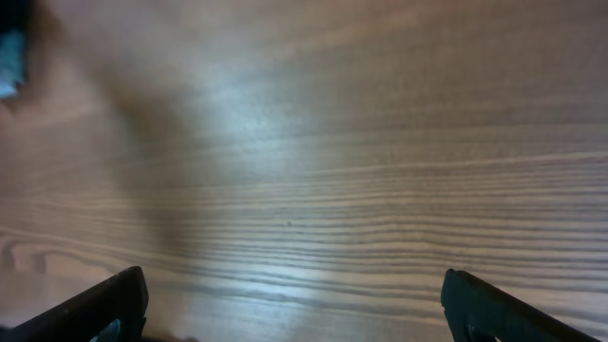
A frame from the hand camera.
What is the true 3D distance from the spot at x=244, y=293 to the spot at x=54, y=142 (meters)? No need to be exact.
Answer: Around 0.43 m
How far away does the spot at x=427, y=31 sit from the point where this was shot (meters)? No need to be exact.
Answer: Around 0.26 m
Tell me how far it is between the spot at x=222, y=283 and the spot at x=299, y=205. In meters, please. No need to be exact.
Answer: Around 0.16 m
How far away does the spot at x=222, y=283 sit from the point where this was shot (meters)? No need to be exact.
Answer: Around 0.39 m
